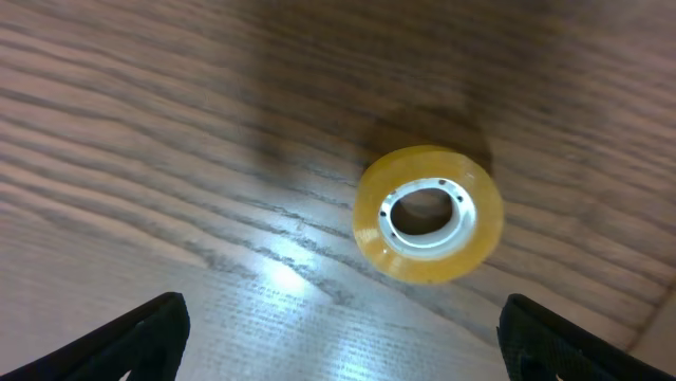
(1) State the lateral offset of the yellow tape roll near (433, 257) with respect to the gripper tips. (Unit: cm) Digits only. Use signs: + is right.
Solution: +3.8
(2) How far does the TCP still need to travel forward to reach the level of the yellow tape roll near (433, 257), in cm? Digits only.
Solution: 4.0
